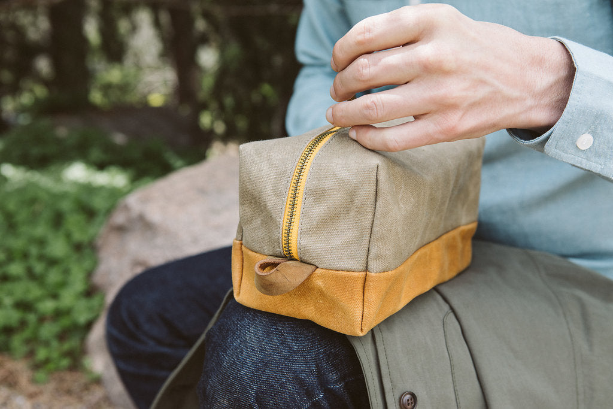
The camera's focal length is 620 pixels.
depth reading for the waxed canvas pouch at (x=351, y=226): 42.7 cm.
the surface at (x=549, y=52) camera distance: 44.2 cm.
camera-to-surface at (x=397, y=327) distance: 47.0 cm.
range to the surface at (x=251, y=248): 46.7 cm.
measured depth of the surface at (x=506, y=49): 42.8 cm.
